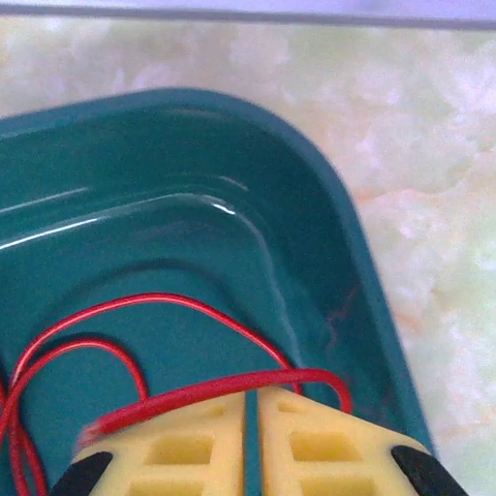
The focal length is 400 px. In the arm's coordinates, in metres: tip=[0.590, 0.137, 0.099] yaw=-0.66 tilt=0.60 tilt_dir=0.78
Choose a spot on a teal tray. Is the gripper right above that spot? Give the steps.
Teal tray: at (52, 212)
Where the gripper would land: (236, 368)
Error right in the image ≈ -0.069 m
Error up in the image ≈ 0.061 m
Image right, in the arm's axes = (cos(yaw), sin(yaw)) = (cos(-0.66), sin(-0.66)) = (0.790, -0.613)
Image up, in the arm's axes = (-sin(yaw), cos(yaw)) = (0.613, 0.790)
Move = error right × image right + error up × image up = -0.069 × (0.790, -0.613) + 0.061 × (0.613, 0.790) = (-0.017, 0.090) m
Goal = tip + move = (0.590, 0.137) + (-0.017, 0.090) = (0.573, 0.227) m
Length of the move = √((-0.017)² + 0.090²) = 0.092 m
Lined up (within 0.02 m)? 0.092 ≥ 0.02, so no
